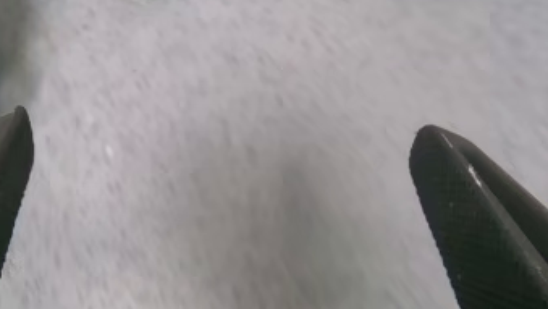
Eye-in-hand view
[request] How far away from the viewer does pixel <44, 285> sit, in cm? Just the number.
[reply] 32.3
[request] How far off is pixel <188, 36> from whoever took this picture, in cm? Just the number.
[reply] 41.7
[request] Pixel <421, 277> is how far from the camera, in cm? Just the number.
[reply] 38.4
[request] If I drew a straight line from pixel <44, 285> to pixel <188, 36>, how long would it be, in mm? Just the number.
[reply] 219
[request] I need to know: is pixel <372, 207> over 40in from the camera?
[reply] no
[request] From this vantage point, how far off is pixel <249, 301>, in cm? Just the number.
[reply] 35.1
